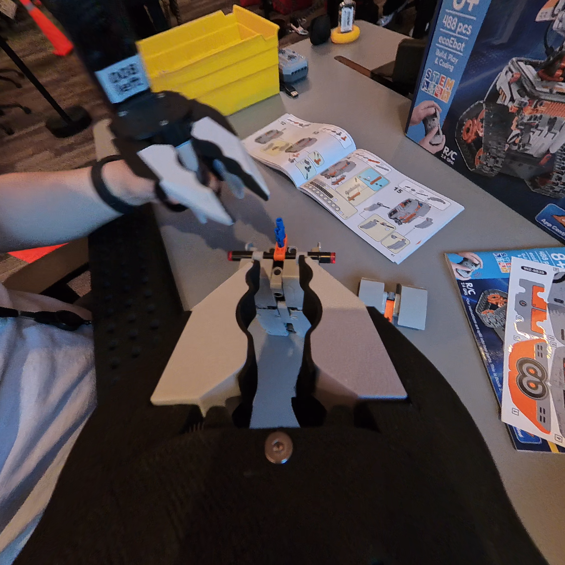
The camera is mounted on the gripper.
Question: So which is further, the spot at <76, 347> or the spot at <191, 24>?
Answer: the spot at <191, 24>

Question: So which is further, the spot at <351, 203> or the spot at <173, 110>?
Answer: the spot at <351, 203>

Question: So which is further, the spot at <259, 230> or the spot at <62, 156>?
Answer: the spot at <62, 156>

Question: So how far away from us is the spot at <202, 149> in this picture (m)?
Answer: about 0.213 m

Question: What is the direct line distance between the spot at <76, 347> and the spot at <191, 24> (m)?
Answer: about 0.676 m

